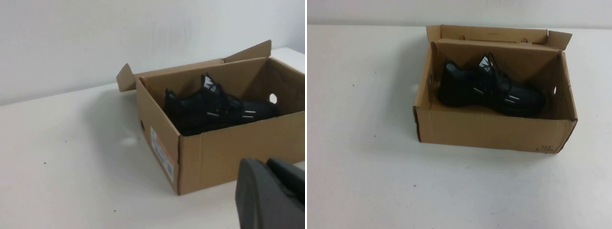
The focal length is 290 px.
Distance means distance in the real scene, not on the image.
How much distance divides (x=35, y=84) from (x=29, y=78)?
24 mm

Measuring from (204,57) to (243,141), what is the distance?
0.511 meters

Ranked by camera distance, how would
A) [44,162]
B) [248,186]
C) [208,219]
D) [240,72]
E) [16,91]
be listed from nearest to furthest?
[248,186]
[208,219]
[44,162]
[240,72]
[16,91]

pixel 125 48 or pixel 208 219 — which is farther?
pixel 125 48

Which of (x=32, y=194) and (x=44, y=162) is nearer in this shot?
(x=32, y=194)

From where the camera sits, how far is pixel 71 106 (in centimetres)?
73.2

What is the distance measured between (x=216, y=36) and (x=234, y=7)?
9.2cm

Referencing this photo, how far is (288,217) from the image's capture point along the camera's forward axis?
68 millimetres

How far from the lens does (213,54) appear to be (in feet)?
2.999

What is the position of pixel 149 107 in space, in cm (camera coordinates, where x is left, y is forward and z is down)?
(0.3, 51.8, -2.4)

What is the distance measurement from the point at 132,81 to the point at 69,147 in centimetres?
18.8

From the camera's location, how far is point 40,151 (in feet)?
1.918

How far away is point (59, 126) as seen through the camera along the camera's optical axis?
2.162ft

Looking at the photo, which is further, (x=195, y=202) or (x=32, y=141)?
(x=32, y=141)

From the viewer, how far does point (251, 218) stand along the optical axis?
92mm

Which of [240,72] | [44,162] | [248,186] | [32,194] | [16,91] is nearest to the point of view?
[248,186]

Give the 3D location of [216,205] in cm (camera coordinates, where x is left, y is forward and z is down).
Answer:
(-10.5, 46.3, 13.4)

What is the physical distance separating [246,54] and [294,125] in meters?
0.293

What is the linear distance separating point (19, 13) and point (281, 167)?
0.675 metres

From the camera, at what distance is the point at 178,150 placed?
0.422 metres

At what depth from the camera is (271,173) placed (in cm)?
9.6

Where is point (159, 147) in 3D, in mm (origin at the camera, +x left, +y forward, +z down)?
(-15, 517, 48)

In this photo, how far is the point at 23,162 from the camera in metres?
0.559
